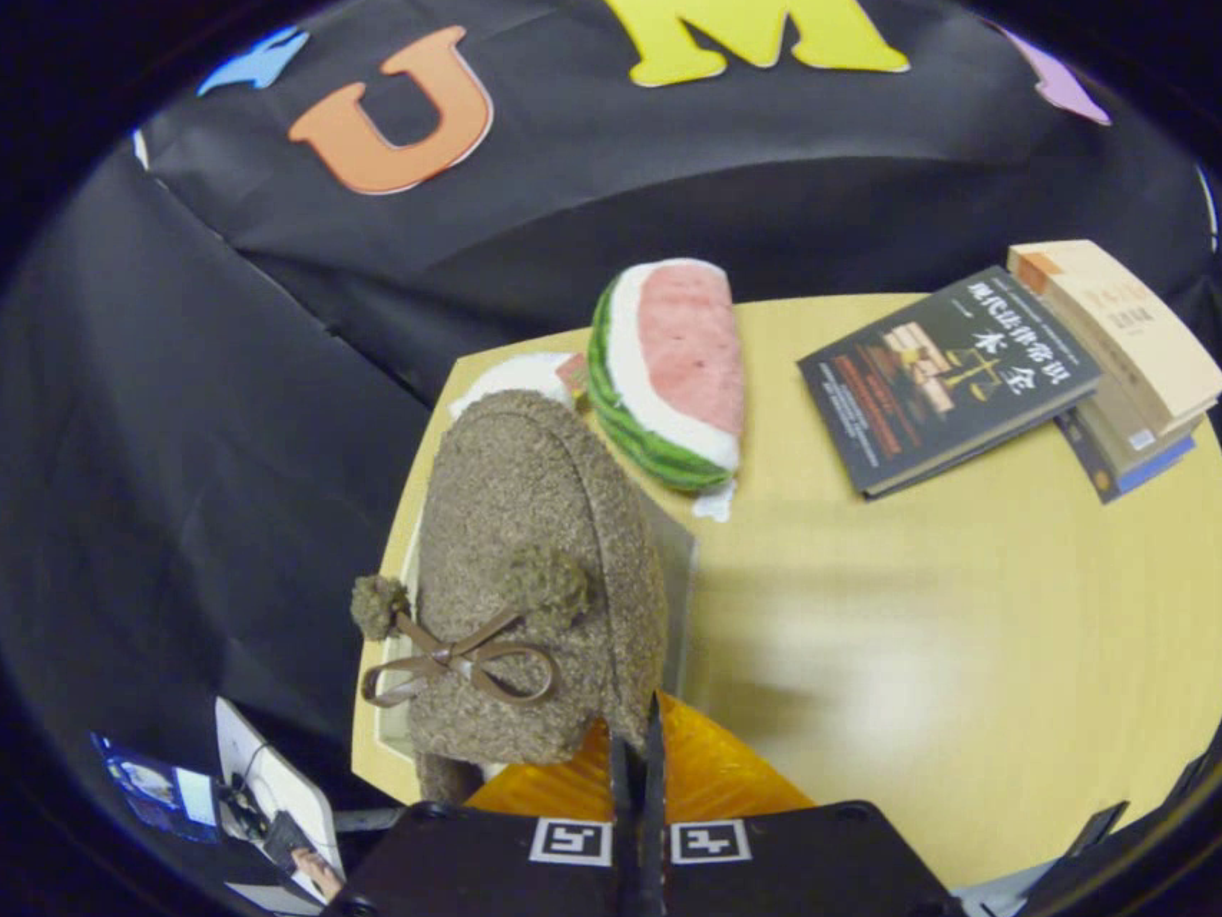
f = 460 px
Measured across, the watermelon plush comes to 5.6 inches.
